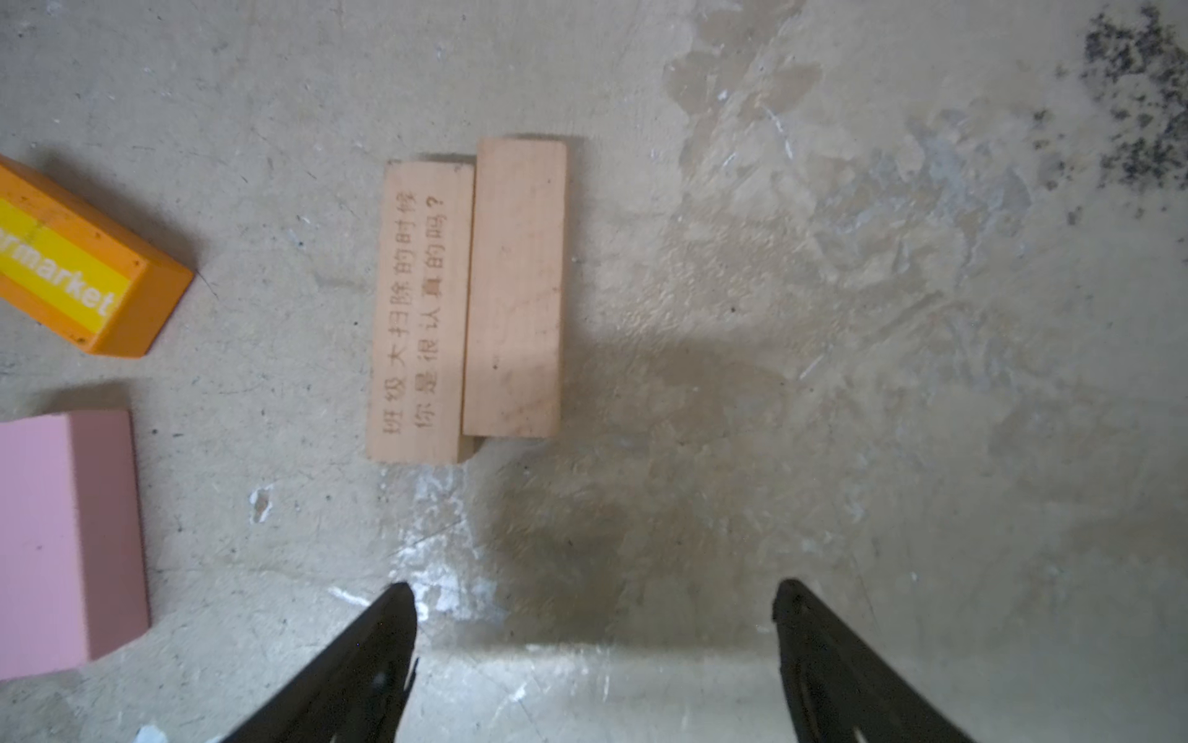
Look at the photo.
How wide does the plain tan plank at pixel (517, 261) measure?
24 mm

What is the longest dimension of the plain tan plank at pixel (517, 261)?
75 mm

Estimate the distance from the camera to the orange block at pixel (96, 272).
109 mm

